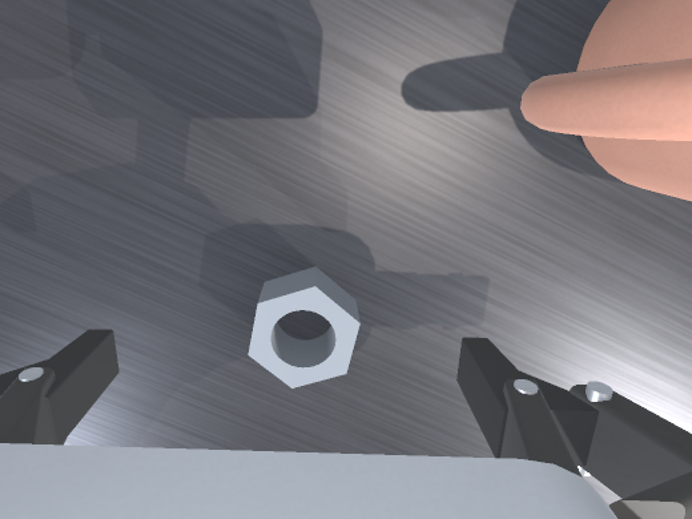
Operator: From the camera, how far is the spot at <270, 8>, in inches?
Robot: 4.6 inches
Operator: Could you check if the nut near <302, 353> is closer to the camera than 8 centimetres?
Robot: nope
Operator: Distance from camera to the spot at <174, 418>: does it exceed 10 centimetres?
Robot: yep
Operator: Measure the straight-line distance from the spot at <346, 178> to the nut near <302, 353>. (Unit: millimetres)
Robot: 60 millimetres
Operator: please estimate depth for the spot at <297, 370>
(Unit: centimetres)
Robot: 13.9 centimetres
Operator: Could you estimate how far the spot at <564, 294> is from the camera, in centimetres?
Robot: 15.4 centimetres
